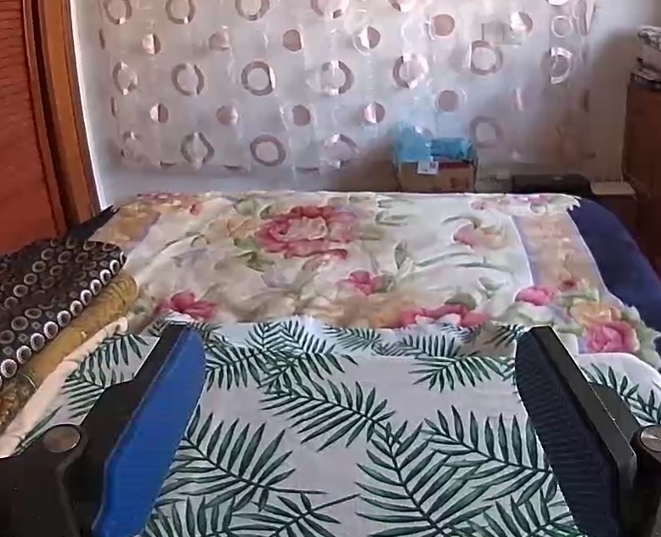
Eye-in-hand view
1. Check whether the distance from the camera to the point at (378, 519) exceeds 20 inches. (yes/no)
No
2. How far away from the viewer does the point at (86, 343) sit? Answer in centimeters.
Roughly 43.4 centimeters
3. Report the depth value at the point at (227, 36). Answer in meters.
Roughly 1.863 meters
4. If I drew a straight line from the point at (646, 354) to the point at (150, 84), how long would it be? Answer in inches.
Roughly 77.7 inches
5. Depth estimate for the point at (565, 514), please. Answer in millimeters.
Roughly 286 millimeters
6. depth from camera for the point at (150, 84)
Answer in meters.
Roughly 1.980 meters
